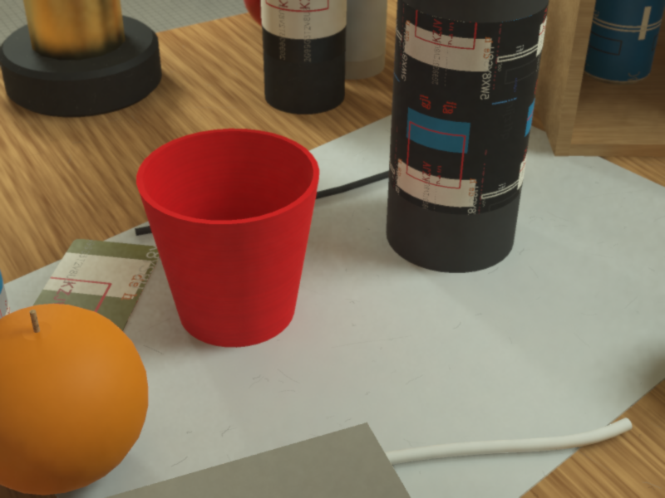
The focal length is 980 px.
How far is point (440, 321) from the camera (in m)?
0.52
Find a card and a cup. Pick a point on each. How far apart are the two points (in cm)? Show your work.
Card: pixel (101, 278), depth ≈ 54.4 cm
Cup: pixel (231, 259), depth ≈ 45.5 cm
Gap in the image plane ≈ 8.2 cm
Depth gap = 54.4 − 45.5 = 8.9 cm
Total distance = √(gap in the image plane² + depth gap²) = √(8.2² + 8.9²) = 12.1 cm
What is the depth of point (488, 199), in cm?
52.6
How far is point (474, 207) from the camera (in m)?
0.53
